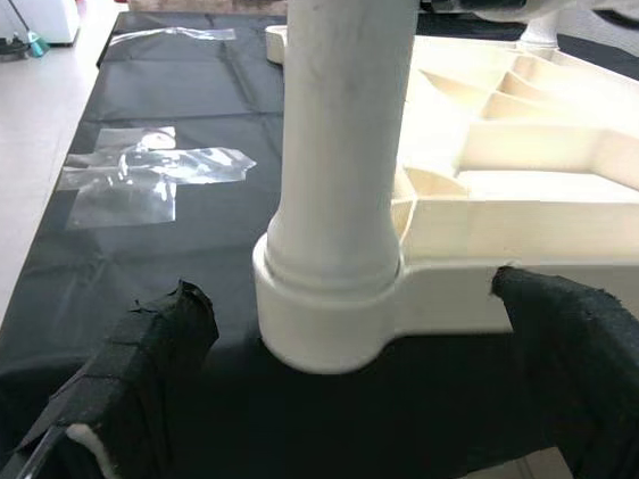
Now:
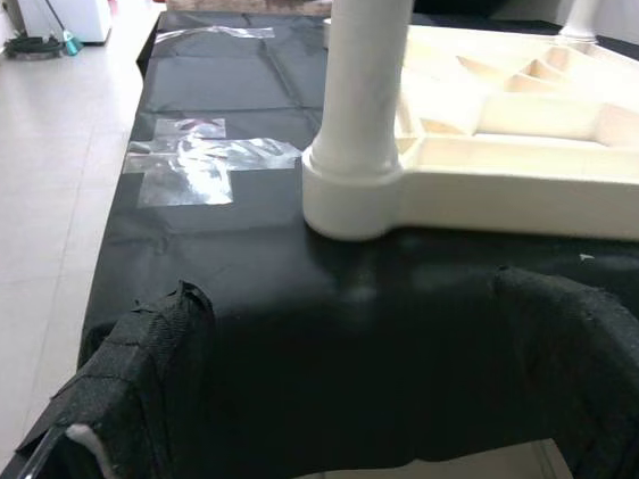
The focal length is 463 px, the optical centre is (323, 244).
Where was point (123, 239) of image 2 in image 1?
[44, 268]
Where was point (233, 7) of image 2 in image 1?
[198, 7]
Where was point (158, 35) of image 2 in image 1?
[114, 37]
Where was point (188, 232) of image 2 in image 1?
[120, 258]
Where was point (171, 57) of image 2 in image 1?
[124, 61]
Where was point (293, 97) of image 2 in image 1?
[252, 102]
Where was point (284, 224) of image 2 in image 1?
[230, 246]
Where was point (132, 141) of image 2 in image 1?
[70, 154]
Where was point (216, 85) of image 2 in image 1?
[170, 91]
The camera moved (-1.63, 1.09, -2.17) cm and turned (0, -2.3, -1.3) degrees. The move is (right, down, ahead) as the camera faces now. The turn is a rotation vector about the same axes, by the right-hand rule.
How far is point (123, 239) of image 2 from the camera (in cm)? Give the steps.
In image 1: (44, 268)
Lens distortion: small
Corrected for the turn = (44, 268) rotated by (0, 2.3, 1.3) degrees = (68, 261)
Parallax in x = 68 − 123 = -55 px
Pixels from centre = 68 − 323 = -255 px
Depth = (focal length × move right − pixels from centre × move ahead) ÷ parallax = (463 × (-1.63) − (-255) × (-2.17)) ÷ (-55) = (-754.69 − 553.35) ÷ (-55) = -1308.04 ÷ (-55) = 23.8 cm
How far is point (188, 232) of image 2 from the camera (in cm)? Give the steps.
In image 1: (120, 258)
Lens distortion: small
Corrected for the turn = (120, 258) rotated by (0, 2.3, 1.3) degrees = (142, 253)
Parallax in x = 142 − 188 = -46 px
Pixels from centre = 142 − 323 = -181 px
Depth = (focal length × move right − pixels from centre × move ahead) ÷ parallax = (463 × (-1.63) − (-181) × (-2.17)) ÷ (-46) = (-754.69 − 392.77) ÷ (-46) = -1147.46 ÷ (-46) = 24.9 cm
